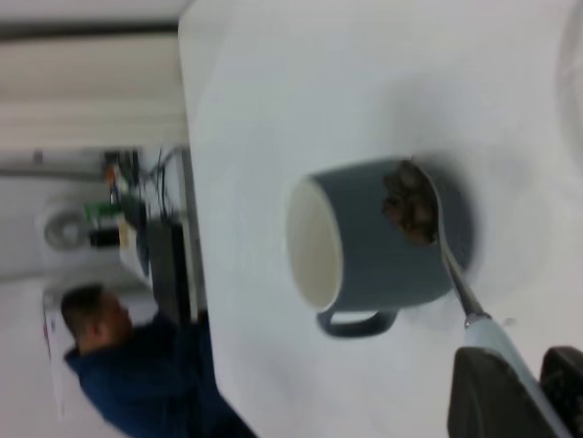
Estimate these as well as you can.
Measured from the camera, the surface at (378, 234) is 310 mm away.
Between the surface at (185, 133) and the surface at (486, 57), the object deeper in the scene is the surface at (185, 133).
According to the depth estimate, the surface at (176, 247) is 1358 mm from the camera.
